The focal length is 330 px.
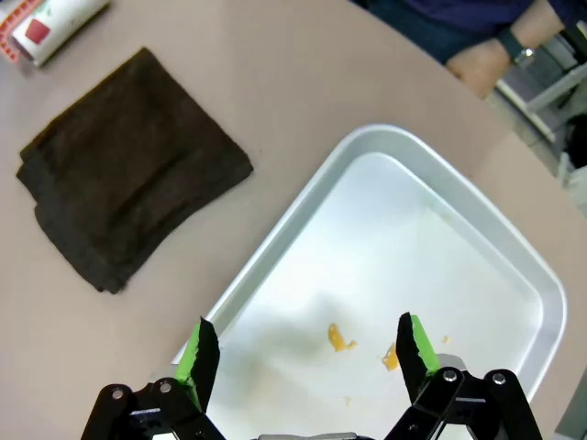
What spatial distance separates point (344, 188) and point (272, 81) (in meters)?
0.115

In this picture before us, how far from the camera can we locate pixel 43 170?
0.224 meters

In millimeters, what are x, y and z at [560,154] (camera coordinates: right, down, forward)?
(1212, -327, 1151)

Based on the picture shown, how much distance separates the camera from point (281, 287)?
0.812ft

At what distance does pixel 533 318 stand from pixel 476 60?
335 millimetres

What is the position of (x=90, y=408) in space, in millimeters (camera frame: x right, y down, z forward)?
(-168, 150, 212)

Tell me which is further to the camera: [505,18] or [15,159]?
[505,18]

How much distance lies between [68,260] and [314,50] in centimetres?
28.5

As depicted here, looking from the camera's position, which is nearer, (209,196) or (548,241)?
(209,196)

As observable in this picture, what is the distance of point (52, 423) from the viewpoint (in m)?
0.202

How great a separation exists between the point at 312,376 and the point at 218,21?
331mm

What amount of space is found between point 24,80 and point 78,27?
0.264ft

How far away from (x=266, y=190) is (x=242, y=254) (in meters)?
0.053

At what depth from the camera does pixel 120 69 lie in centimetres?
25.3

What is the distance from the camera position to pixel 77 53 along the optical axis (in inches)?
10.19

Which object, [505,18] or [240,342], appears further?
[505,18]

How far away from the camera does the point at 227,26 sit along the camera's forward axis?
0.283 m

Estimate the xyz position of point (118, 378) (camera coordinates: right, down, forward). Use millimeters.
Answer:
(-137, 119, 221)

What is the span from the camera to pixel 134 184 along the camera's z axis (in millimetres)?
232

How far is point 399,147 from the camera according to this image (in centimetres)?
26.6

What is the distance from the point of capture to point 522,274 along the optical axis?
0.280m
